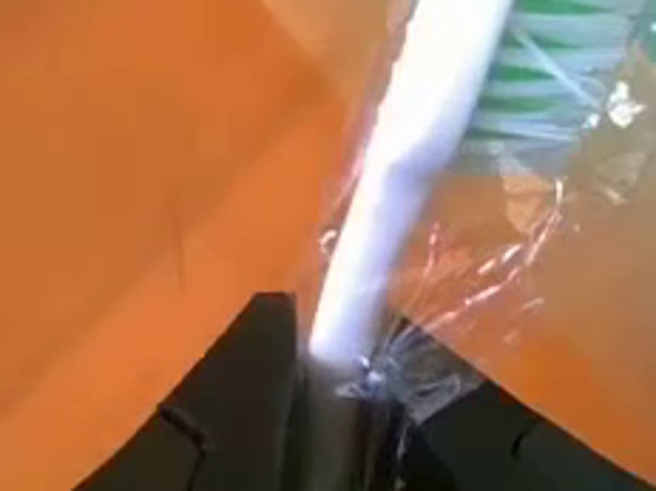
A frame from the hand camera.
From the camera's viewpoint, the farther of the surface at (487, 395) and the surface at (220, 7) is the surface at (220, 7).
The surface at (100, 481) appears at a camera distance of 2.5 inches.
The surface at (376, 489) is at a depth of 3.3 inches.
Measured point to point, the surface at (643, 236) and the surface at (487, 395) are 5.9 inches apart.
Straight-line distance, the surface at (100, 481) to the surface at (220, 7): 7.0 inches.
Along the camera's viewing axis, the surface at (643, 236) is 8.6 inches out.
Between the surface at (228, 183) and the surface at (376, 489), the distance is 5.3 inches.
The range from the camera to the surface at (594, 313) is 9.5 inches.
